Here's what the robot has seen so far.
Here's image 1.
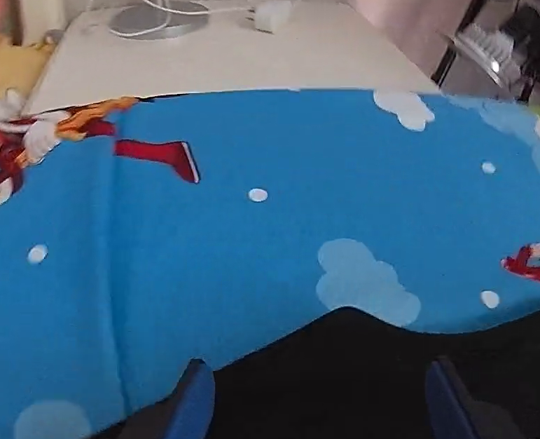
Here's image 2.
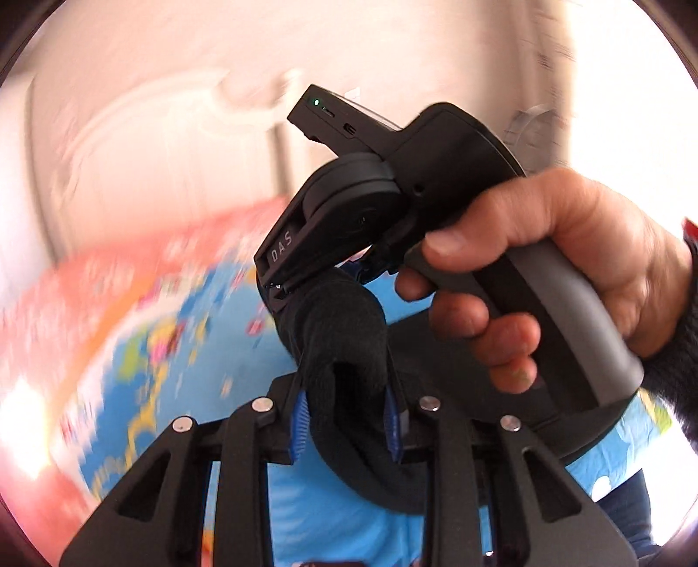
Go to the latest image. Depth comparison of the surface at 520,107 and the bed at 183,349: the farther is the surface at 520,107.
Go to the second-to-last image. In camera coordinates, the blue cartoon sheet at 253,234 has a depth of 11.0 inches.
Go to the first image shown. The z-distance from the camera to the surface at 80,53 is 21.0 inches.
